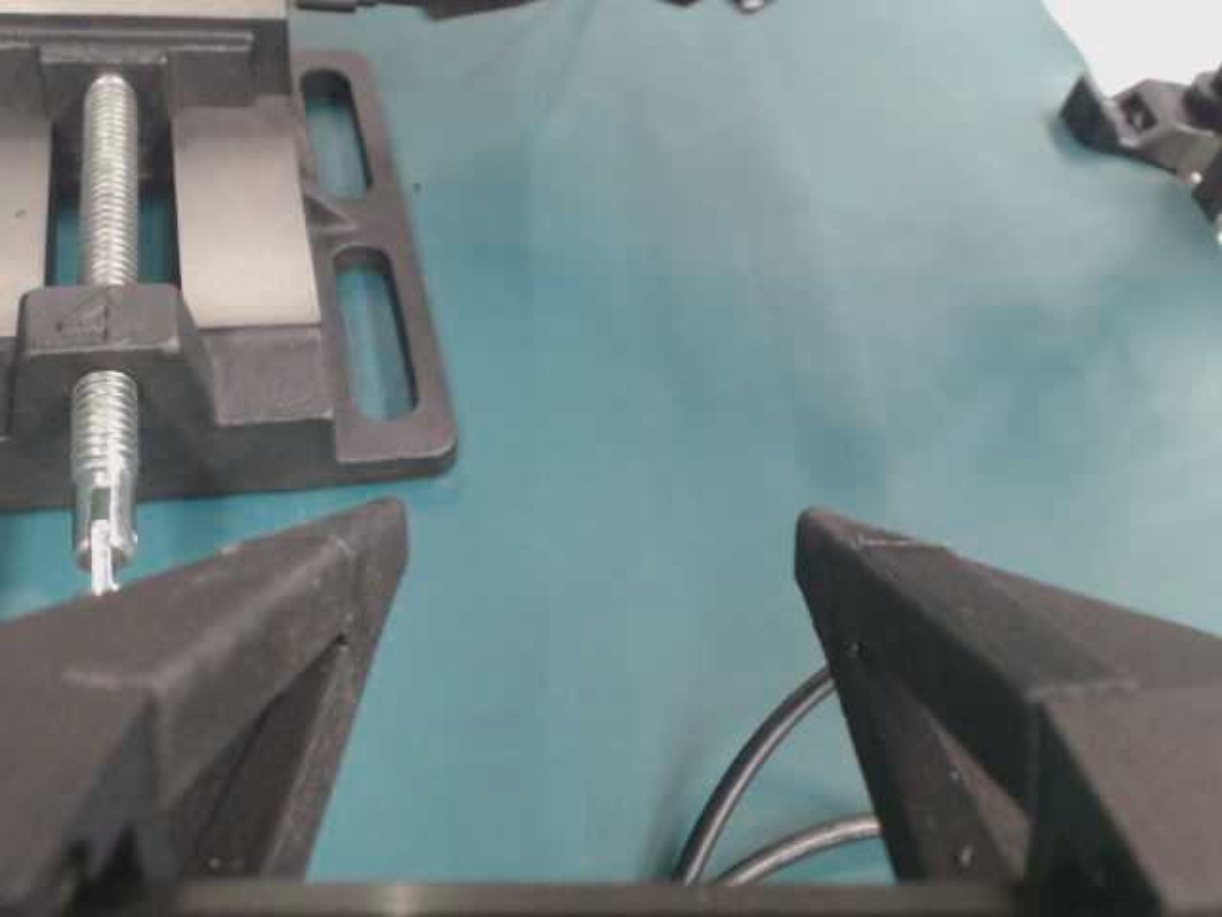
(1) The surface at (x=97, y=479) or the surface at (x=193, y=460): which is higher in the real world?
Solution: surface at (x=97, y=479)
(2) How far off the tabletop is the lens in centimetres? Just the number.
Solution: 25.9
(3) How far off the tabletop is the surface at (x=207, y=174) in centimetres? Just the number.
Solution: 3.1
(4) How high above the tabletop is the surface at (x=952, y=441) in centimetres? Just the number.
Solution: 0.0
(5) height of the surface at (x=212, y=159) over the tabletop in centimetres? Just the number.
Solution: 3.2
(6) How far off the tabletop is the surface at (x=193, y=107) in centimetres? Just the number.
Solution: 3.4
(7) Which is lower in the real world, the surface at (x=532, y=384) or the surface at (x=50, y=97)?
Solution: surface at (x=532, y=384)
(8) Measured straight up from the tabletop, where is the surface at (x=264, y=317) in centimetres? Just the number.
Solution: 3.1
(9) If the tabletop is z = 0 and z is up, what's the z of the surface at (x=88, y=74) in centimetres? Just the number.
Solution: 4.9
